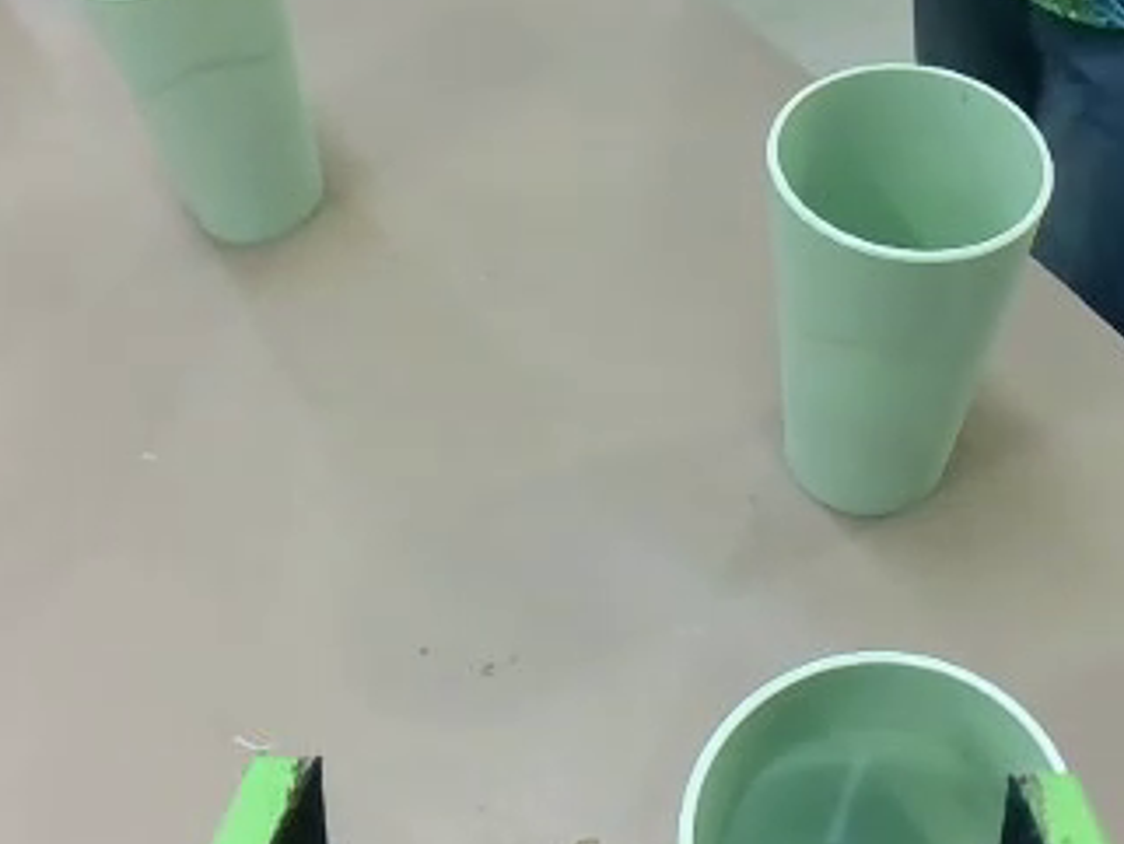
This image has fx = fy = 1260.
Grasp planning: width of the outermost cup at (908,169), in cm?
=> 7.5 centimeters
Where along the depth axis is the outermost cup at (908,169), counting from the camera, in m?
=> 0.421 meters
